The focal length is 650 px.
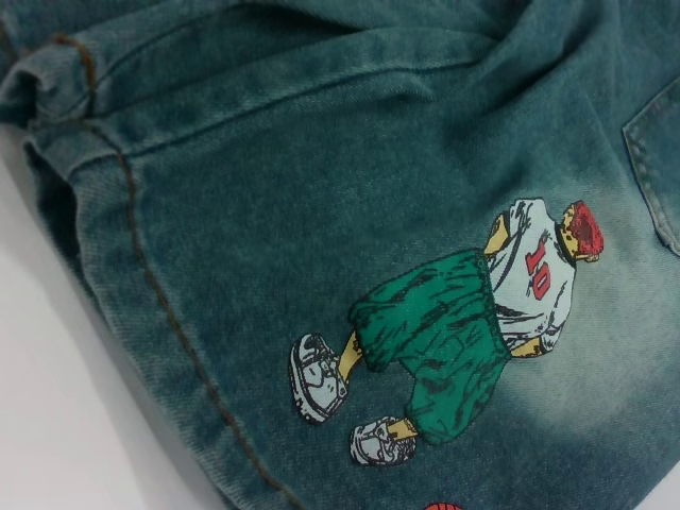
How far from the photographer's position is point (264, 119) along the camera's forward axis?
0.20 meters

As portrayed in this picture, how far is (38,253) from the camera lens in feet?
0.54

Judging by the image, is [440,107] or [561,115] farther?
[561,115]

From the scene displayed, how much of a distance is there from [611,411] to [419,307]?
0.10 m

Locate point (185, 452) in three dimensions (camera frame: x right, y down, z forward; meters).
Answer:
(-0.038, 0.051, 0.170)

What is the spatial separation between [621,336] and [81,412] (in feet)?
0.72

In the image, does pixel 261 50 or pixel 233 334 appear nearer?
pixel 233 334

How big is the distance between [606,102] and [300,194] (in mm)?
184

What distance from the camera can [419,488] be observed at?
203 millimetres

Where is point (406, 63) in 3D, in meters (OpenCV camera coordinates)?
(0.027, -0.072, 0.238)

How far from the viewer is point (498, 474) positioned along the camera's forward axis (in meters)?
0.22

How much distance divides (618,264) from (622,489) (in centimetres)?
9.8

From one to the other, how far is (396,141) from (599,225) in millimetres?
109

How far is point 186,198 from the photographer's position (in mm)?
186

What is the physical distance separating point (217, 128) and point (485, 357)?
122 mm

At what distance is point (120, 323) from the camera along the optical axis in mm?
169

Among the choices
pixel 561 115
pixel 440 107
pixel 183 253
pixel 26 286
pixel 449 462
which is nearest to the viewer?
pixel 26 286

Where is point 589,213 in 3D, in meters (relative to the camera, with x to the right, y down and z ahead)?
(0.112, -0.020, 0.285)

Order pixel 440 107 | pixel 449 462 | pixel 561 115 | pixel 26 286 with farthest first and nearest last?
pixel 561 115
pixel 440 107
pixel 449 462
pixel 26 286

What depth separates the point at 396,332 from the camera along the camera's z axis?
0.21 m

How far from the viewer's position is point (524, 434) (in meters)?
0.23

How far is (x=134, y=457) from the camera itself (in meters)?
0.16
